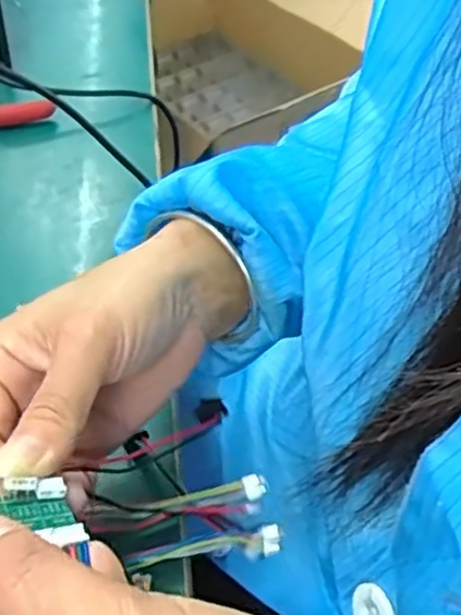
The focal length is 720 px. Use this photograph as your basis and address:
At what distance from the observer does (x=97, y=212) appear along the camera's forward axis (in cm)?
46.7

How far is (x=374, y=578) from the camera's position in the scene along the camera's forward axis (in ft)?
0.879

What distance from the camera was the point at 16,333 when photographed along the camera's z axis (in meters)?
0.271

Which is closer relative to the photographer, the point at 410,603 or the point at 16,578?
the point at 16,578

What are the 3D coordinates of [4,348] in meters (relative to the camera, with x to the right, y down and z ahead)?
(-0.084, 0.015, 0.271)

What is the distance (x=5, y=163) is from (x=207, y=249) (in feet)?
0.896

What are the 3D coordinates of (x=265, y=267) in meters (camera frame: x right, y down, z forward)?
(0.014, -0.017, 0.298)

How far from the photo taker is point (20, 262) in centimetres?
44.1

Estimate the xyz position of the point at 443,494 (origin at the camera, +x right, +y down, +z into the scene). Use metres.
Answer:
(0.058, 0.050, 0.207)

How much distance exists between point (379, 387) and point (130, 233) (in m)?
0.139

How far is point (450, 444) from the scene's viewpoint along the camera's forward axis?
20.8 cm

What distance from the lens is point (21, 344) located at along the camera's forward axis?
269 mm

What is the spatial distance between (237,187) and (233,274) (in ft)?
0.127

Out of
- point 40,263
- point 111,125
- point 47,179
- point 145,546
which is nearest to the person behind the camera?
point 145,546

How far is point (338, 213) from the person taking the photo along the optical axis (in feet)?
0.964

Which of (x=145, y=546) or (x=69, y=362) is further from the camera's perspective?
(x=145, y=546)

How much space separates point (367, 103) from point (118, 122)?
0.307m

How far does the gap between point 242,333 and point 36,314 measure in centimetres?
9.8

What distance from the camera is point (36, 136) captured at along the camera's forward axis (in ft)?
1.768

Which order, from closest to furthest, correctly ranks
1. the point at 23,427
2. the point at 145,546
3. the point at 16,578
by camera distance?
the point at 16,578
the point at 23,427
the point at 145,546

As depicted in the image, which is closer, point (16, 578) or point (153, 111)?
point (16, 578)

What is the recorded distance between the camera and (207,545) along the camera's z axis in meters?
0.301

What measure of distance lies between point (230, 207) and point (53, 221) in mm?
206
